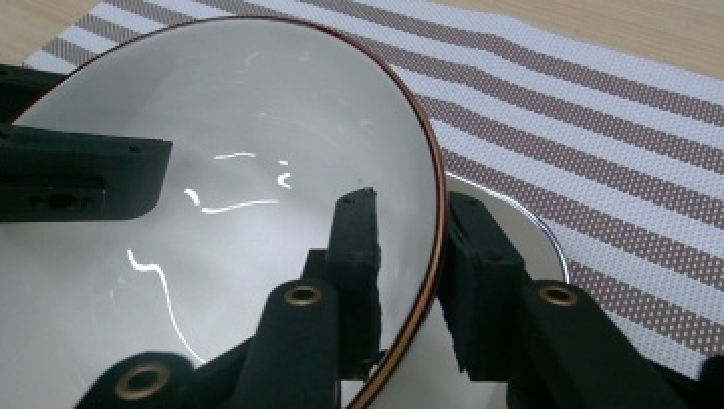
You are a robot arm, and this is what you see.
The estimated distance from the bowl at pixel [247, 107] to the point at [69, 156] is 0.05m.
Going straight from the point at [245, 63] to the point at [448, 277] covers 0.07m.
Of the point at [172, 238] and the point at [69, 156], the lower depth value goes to the point at [69, 156].
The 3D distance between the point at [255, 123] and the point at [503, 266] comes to 0.09m.
